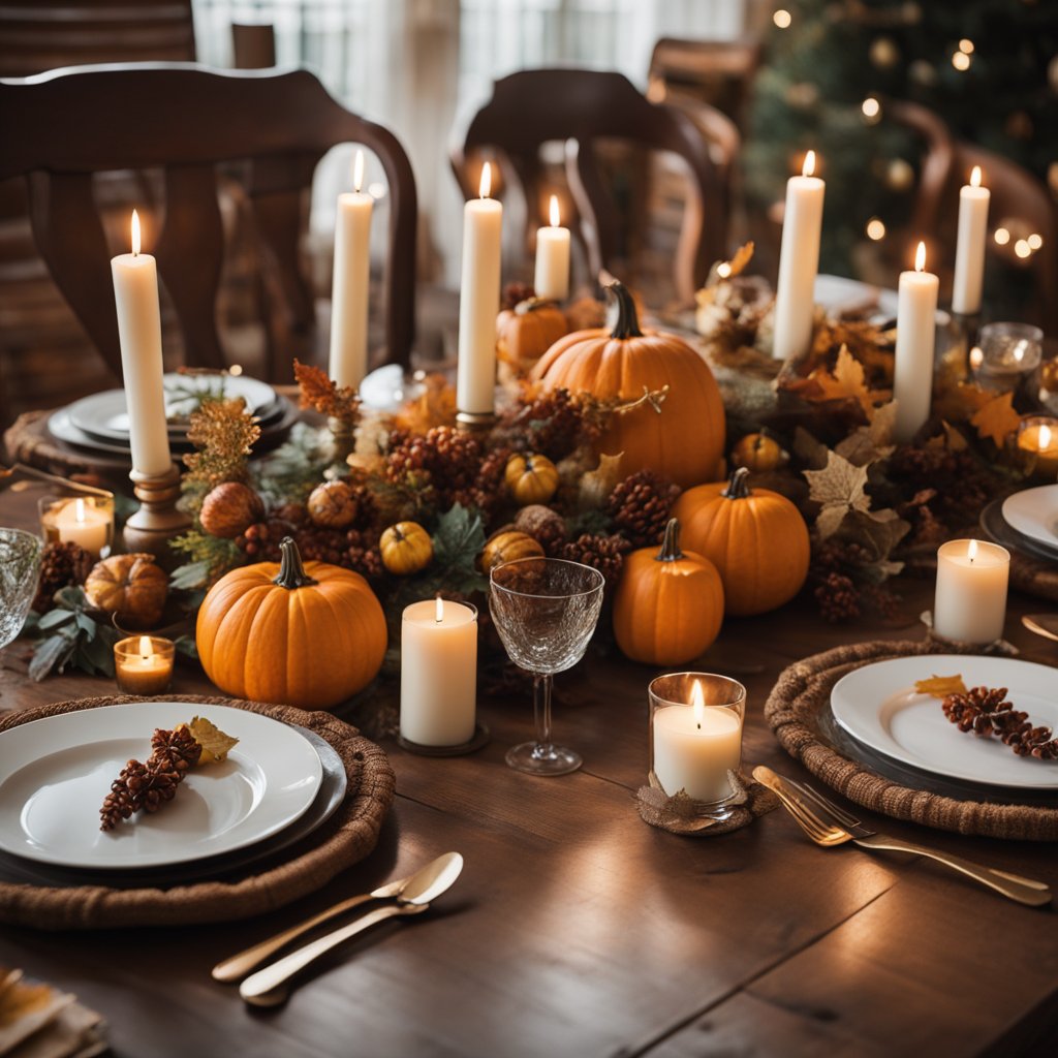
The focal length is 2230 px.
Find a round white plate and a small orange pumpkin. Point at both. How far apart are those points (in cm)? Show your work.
Round white plate: pixel (177, 404), depth: about 201.3 cm
Small orange pumpkin: pixel (627, 380), depth: about 181.1 cm
Offset across the image: about 39.9 cm
Depth offset = 201.3 - 181.1 = 20.2 cm
Distance = sqrt(offset across the image^2 + depth offset^2) = sqrt(39.9^2 + 20.2^2) = 44.7 cm
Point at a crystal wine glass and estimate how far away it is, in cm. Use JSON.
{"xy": [543, 642], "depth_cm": 149.1}
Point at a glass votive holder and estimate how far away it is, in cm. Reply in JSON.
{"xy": [696, 737], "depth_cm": 142.6}
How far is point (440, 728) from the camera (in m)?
1.516
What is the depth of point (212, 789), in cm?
140.2
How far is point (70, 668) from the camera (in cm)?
162.6
